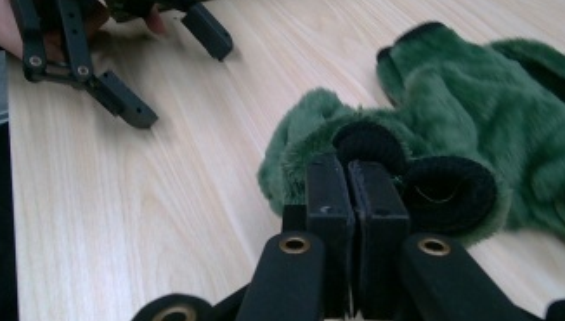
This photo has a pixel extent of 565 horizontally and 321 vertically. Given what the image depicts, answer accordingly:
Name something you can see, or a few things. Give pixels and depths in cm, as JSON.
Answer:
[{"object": "black cuff", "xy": [371, 146], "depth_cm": 10.9}]

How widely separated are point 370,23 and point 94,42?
0.23 meters

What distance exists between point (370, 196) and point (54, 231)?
0.648ft

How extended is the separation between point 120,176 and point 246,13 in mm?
186

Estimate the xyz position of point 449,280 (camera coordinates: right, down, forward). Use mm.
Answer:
(27, 20, 60)

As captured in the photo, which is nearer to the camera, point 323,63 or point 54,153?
point 54,153

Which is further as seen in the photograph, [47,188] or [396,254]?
[47,188]

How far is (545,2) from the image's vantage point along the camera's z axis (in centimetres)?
32.7

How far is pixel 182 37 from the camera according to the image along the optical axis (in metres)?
0.32

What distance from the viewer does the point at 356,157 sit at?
111 mm

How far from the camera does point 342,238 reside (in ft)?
0.25

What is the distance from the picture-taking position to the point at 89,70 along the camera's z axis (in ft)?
0.74

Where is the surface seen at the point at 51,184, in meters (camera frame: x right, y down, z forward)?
(-0.138, 0.015, 0.233)

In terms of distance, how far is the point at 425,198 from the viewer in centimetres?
12.8

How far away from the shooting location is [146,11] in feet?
0.95

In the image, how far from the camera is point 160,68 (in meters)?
0.30

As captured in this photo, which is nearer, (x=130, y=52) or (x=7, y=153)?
(x=130, y=52)
